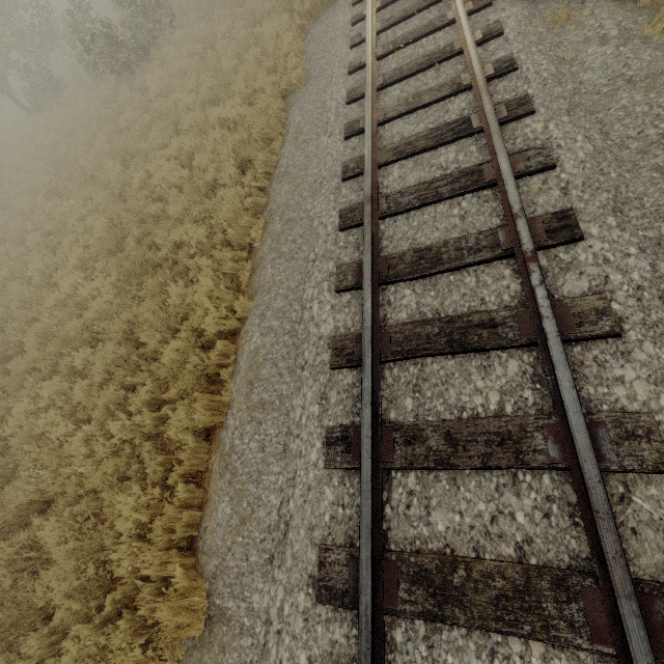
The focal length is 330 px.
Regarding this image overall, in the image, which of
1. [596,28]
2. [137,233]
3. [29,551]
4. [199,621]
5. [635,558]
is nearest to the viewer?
[635,558]

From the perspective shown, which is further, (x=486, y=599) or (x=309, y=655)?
(x=309, y=655)

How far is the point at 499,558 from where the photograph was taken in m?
2.33

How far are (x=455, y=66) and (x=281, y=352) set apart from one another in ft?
16.5

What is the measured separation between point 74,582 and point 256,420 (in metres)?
3.09

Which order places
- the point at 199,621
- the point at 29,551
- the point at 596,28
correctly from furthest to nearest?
the point at 29,551
the point at 596,28
the point at 199,621

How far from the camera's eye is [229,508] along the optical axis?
140 inches

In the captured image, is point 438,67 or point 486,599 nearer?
point 486,599

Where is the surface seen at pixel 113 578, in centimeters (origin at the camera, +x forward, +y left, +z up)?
(443, 292, -329)

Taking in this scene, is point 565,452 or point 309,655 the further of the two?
point 309,655

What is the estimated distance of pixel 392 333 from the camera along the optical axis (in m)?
3.41

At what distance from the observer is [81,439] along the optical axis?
552 cm

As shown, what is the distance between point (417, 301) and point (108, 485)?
505 centimetres

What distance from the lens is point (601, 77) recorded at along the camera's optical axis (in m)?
3.98

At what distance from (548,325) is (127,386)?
639 cm

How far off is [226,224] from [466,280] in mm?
4634

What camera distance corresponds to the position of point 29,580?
4.46m

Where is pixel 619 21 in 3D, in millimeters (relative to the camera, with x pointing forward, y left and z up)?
(4258, -3692, 3985)

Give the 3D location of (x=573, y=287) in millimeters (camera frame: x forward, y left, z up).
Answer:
(2914, -2117, 387)

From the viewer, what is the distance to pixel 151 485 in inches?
191

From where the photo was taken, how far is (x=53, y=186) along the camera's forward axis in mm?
13031

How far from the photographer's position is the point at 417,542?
258cm

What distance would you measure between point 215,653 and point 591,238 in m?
5.07
